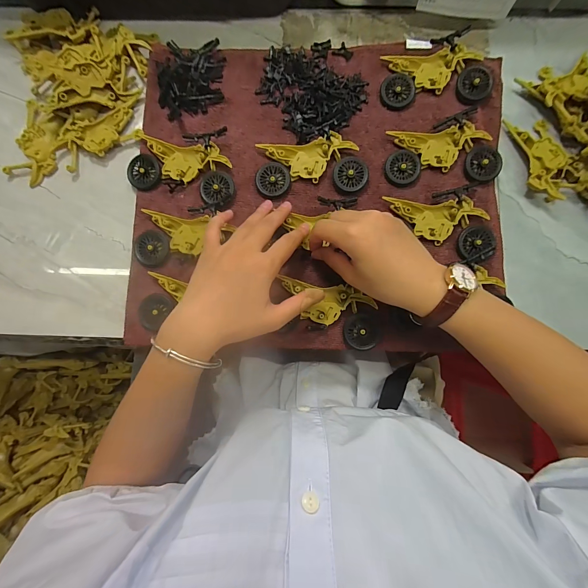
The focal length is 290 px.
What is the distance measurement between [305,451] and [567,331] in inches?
12.19

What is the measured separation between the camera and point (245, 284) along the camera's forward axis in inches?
9.52

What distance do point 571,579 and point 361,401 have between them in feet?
0.656

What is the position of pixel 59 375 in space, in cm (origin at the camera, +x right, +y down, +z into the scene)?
(-39.9, 13.8, 49.8)

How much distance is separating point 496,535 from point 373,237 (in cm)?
19.4

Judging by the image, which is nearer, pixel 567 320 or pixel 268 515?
pixel 268 515

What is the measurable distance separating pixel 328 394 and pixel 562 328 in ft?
0.866

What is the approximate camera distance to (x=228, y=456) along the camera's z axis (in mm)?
209

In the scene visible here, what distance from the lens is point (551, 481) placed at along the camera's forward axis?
20.6 cm

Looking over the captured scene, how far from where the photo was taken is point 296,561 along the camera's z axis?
16.5 cm

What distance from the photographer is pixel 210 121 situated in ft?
1.084

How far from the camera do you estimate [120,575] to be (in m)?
0.157

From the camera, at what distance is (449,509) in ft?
0.572

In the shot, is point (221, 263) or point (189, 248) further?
point (189, 248)

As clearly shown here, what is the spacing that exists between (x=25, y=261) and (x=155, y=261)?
150 millimetres

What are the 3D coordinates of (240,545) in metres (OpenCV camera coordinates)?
(-0.029, 0.138, 0.161)

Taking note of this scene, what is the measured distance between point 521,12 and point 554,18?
38mm

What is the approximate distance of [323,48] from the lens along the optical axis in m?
0.336

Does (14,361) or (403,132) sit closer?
(403,132)

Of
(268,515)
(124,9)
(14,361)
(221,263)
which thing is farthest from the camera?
(14,361)

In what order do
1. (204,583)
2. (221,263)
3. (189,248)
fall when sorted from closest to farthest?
(204,583)
(221,263)
(189,248)

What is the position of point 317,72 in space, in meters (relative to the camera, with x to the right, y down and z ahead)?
(0.026, -0.246, 0.326)

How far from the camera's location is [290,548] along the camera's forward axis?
16.9 cm
